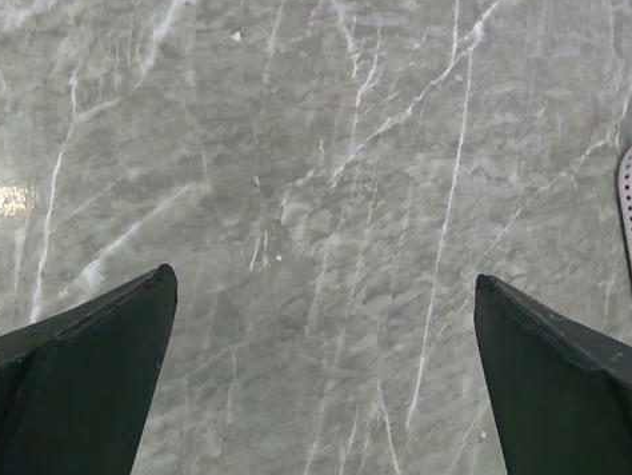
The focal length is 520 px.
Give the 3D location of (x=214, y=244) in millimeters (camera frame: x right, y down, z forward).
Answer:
(-68, 5, 354)

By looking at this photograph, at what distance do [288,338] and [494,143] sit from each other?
258 millimetres

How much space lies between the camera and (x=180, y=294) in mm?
343

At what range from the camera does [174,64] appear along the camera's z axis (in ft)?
1.133

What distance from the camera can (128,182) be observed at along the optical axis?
0.331 metres

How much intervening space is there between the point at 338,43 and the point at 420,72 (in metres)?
0.080

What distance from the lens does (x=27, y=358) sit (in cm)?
8.7

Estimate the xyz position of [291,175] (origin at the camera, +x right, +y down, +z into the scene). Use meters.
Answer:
(-0.018, -0.045, 0.379)

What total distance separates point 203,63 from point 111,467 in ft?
0.963

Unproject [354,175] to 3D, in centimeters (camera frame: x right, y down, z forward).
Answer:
(3.0, -4.8, 40.2)

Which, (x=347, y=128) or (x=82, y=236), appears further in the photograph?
(x=347, y=128)

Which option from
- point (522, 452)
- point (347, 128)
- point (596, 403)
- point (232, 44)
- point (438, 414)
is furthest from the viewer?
point (438, 414)

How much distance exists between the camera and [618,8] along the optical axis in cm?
56.1

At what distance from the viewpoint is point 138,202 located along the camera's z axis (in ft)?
1.093

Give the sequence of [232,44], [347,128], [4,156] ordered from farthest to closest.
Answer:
1. [347,128]
2. [232,44]
3. [4,156]

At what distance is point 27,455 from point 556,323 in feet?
0.320

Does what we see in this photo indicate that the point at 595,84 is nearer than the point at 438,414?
No

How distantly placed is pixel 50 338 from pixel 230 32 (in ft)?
1.023

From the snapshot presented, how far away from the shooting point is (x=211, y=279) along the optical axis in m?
0.352

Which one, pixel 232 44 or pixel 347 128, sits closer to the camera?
pixel 232 44

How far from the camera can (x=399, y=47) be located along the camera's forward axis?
42.5 centimetres

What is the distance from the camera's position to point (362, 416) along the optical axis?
39.9cm

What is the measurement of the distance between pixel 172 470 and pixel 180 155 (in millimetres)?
201
